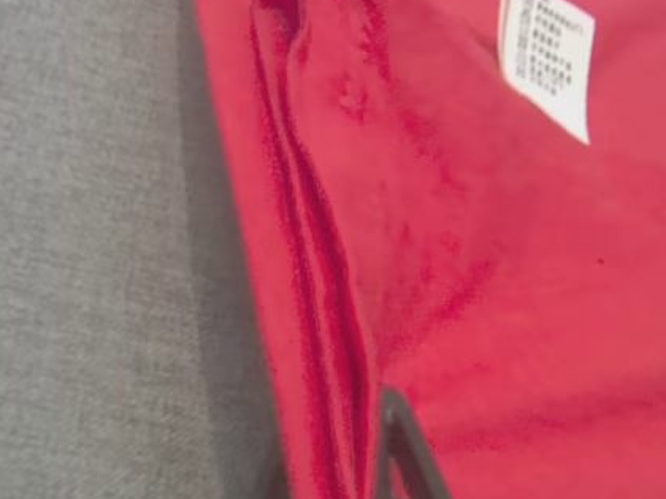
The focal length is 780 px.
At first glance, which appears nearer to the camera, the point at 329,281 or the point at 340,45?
the point at 329,281

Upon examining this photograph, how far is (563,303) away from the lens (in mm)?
132

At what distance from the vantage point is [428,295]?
0.120 metres

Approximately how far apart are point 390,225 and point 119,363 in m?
0.044

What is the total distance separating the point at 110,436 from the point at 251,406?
20 mm

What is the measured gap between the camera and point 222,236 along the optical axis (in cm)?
12.8

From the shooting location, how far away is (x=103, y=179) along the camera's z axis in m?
0.128

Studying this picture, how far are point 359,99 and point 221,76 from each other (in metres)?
0.022

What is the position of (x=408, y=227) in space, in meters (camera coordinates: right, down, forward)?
(0.012, -0.003, 0.120)

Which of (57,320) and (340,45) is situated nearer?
(57,320)

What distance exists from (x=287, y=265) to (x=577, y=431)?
0.055 meters

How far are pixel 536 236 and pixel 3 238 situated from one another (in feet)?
0.283

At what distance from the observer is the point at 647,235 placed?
150 millimetres

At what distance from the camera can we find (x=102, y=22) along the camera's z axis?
15.0 centimetres

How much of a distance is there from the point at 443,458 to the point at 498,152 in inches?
2.20

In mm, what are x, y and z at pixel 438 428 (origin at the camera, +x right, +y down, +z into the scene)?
(15, 26, 108)

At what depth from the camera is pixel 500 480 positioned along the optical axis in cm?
10.9

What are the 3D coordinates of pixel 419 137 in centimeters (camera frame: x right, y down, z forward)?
(1.5, -1.8, 13.1)

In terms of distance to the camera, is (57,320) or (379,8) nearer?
(57,320)

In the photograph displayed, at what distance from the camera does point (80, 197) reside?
0.407ft

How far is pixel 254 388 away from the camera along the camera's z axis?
0.374ft
